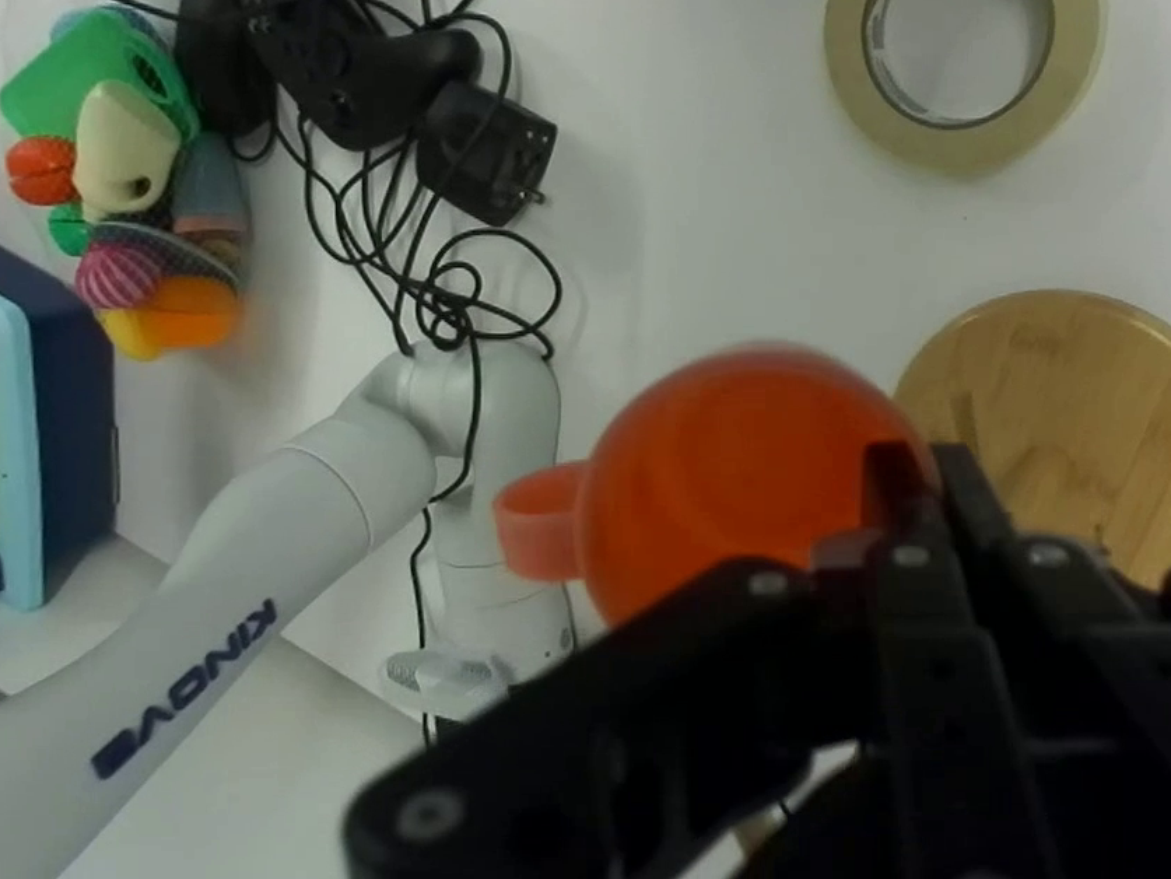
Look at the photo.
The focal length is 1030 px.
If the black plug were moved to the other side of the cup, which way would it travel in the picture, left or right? right
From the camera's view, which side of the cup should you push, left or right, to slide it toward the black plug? right
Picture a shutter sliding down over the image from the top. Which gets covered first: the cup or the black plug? the black plug
